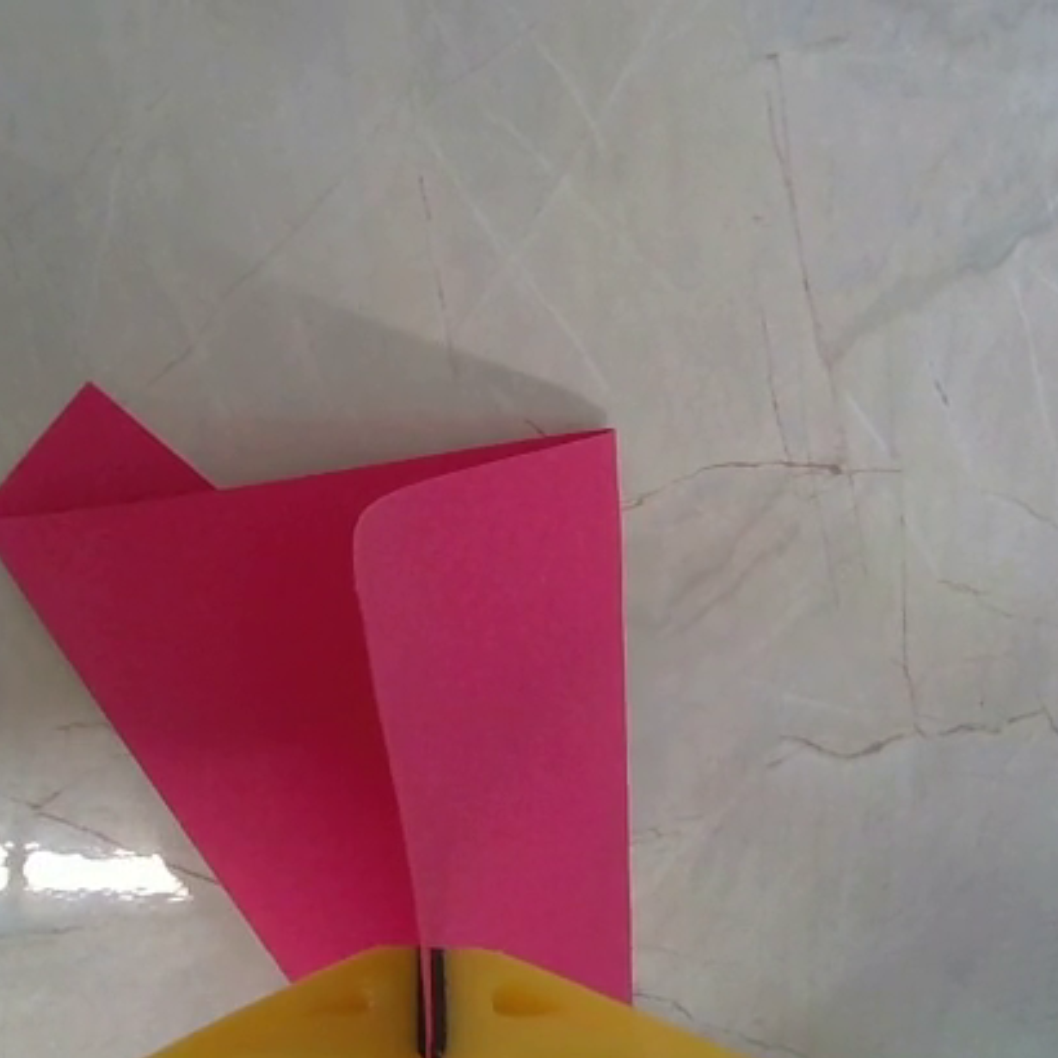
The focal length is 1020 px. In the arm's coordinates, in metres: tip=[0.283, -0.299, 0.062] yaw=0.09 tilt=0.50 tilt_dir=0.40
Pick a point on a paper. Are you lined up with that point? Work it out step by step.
Paper: at (357, 669)
Spot straight below the gripper: (276, 808)
Gap right in the image ~ 0.011 m
Gap up in the image ~ 0.017 m
Image right, in the arm's axes = (cos(yaw), sin(yaw)) = (cos(0.09), sin(0.09)) = (0.996, 0.090)
Image up, in the arm's axes = (-sin(yaw), cos(yaw)) = (-0.090, 0.996)
Move = gap right * image right + gap up * image up = 0.011 * (0.996, 0.090) + 0.017 * (-0.090, 0.996) = (0.009, 0.018) m
New position = tip + move = (0.283, -0.299) + (0.009, 0.018) = (0.292, -0.281) m
Length of the move = sqrt(0.009**2 + 0.018**2) = 0.02012 m
Lined up (within 0.02 m)? 0.02012 >= 0.02, so no
